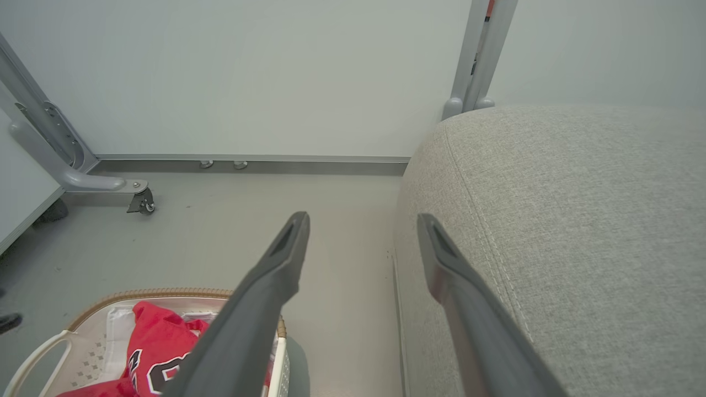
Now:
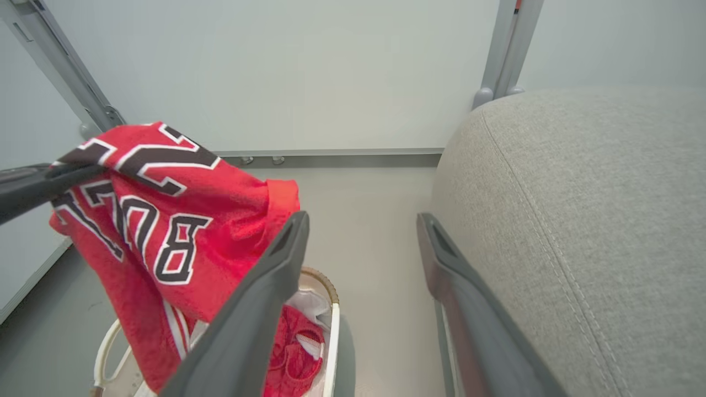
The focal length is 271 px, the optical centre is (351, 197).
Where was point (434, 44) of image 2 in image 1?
[402, 49]
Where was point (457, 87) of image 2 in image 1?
[426, 95]
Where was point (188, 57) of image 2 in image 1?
[134, 50]
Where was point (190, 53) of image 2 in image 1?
[135, 46]
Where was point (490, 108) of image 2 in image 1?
[454, 124]
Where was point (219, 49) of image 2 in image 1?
[168, 43]
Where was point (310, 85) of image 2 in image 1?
[271, 86]
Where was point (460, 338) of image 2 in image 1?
on the gripper
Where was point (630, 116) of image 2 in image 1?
[599, 140]
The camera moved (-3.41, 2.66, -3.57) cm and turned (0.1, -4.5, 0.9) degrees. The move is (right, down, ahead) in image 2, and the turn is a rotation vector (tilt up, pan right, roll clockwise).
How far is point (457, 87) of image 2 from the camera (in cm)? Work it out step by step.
Match in image 1: (426, 95)
Lens distortion: small
Corrected for the turn = (426, 95) rotated by (-0.1, 4.5, -0.9) degrees = (448, 92)
Shift in x = 448 - 457 = -9 px, too small to triangulate
Depth by eye ≈ 59.9 cm
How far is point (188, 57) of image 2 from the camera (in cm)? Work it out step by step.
Match in image 1: (134, 50)
Lens distortion: too large to triangulate
Depth by eye ≈ 59.8 cm
